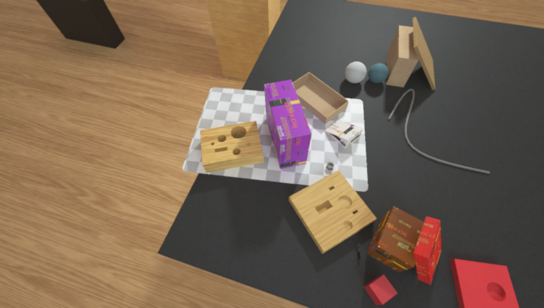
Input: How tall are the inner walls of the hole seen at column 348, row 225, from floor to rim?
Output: 0.004m
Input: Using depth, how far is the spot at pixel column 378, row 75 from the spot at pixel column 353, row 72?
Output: 0.069m
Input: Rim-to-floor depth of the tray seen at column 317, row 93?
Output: 0.024m
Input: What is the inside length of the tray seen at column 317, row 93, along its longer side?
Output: 0.142m
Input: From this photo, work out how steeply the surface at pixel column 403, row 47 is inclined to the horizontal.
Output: 0 degrees
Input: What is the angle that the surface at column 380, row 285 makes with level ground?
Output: 0 degrees
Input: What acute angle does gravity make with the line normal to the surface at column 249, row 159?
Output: 89 degrees
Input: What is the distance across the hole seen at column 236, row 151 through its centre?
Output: 0.018m
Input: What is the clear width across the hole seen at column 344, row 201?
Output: 0.029m
